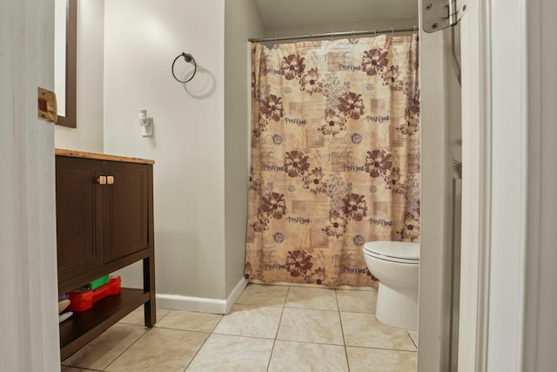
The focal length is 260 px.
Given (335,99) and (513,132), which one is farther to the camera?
(335,99)

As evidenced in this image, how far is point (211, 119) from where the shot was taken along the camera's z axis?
5.19 ft

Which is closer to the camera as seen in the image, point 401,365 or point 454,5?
point 454,5

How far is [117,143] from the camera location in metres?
1.70

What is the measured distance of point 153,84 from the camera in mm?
1644

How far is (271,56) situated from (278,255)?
1.55 m

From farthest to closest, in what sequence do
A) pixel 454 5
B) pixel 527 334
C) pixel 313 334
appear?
pixel 313 334 > pixel 454 5 > pixel 527 334

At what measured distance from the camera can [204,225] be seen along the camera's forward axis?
1.60 m

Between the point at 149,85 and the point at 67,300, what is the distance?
1240mm

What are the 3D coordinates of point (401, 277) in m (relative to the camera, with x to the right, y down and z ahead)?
(0.65, 0.48, 1.39)

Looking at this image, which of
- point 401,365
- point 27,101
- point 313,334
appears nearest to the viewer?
point 27,101

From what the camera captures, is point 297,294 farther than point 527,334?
Yes

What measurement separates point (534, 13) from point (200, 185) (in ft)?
4.98

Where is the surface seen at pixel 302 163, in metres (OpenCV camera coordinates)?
(0.19, -0.18, 2.04)

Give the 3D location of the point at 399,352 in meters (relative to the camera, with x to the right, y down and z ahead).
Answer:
(0.57, 0.77, 1.23)

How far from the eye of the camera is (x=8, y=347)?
399mm

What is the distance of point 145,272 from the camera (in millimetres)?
1420

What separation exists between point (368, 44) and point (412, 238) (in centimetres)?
148

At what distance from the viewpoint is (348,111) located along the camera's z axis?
199 centimetres

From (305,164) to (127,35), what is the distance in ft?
4.76

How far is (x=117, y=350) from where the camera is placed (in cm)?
123

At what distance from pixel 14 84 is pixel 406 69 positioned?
2154 mm

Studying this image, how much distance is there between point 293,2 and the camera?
7.50ft
